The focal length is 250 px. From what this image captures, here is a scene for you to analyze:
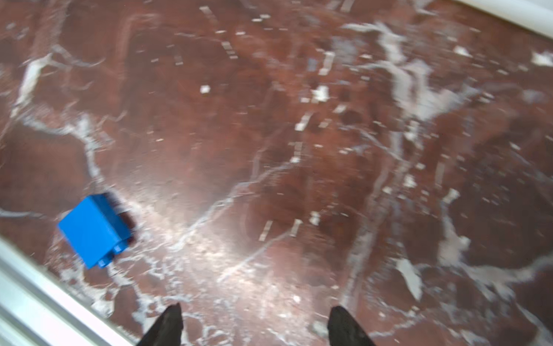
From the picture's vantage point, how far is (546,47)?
0.592ft

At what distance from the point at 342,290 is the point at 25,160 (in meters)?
0.259

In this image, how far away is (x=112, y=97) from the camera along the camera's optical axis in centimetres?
17.9

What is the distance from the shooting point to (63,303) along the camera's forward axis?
180 mm

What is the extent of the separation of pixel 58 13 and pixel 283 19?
175 millimetres

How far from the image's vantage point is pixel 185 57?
0.589 feet

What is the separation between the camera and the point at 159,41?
179 millimetres

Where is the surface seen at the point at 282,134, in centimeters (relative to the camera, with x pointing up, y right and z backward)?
(2.6, 0.3, -18.0)

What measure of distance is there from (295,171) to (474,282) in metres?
0.137

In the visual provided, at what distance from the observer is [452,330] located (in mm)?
182

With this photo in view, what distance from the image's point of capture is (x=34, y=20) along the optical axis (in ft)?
0.587

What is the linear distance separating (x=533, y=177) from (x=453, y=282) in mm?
82

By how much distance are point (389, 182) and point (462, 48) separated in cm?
9.6

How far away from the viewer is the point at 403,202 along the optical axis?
0.181 meters

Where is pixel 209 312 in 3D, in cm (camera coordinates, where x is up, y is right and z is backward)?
(-9.6, -5.0, -18.1)

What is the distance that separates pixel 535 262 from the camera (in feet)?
0.597

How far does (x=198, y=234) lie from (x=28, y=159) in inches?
5.82

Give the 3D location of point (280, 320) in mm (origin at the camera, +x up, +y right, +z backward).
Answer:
(-99, 1, -181)
